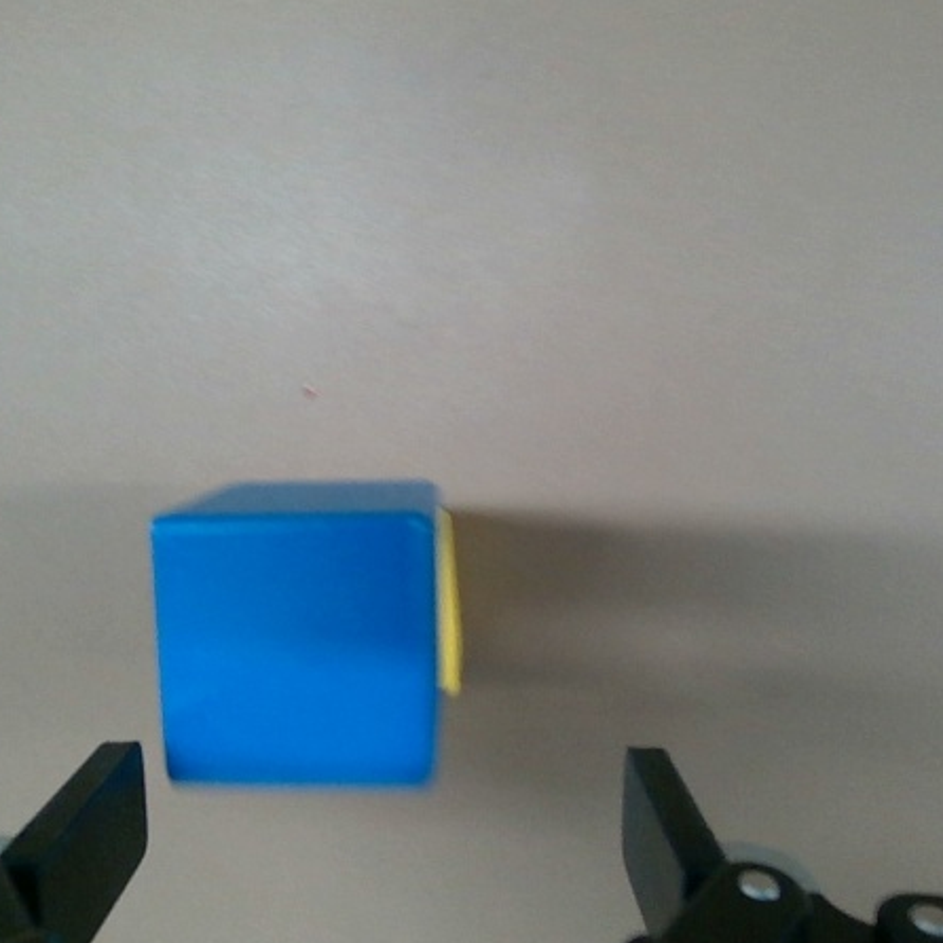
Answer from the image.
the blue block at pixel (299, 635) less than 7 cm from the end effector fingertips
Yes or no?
Yes
